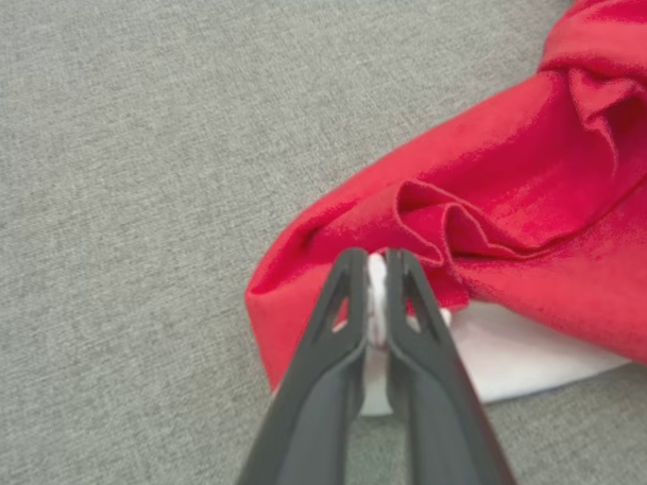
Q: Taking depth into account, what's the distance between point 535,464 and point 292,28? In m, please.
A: 0.171 meters
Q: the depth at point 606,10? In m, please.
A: 0.133 meters
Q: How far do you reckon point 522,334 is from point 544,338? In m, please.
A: 0.006 meters
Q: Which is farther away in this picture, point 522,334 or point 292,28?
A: point 292,28
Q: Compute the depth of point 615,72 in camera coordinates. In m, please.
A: 0.117 meters
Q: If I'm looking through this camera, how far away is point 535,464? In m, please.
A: 0.118 meters
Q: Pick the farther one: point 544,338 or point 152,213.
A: point 152,213
